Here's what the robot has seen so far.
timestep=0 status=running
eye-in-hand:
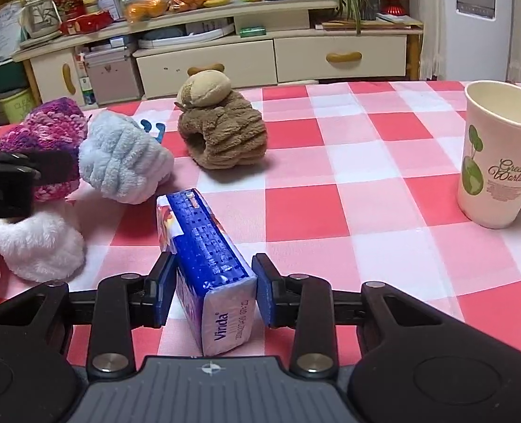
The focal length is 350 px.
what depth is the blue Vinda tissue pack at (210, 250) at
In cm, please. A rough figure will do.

~12 cm.

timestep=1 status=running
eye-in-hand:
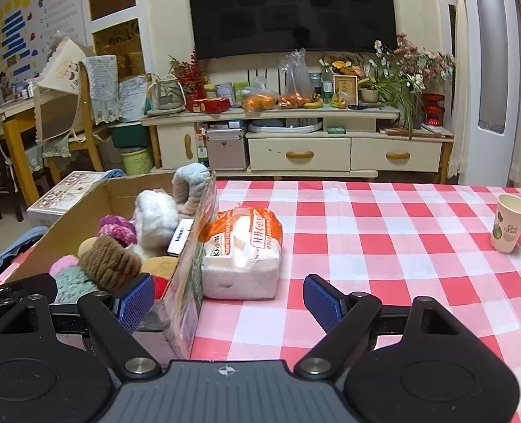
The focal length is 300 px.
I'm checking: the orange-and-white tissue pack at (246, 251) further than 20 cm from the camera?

Yes.

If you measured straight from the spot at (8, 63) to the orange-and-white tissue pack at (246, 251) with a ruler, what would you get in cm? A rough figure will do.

~297 cm.

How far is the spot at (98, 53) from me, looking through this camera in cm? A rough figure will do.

~168 cm.

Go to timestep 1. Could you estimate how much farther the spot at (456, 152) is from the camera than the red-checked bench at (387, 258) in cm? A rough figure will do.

~96 cm.

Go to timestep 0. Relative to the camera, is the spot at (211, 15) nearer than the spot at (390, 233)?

No.

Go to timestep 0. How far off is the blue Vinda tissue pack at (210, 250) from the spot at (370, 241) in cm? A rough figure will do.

~12 cm.

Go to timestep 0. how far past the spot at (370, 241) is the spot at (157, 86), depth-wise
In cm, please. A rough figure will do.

~105 cm.

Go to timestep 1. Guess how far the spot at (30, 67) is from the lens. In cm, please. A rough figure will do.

~175 cm.

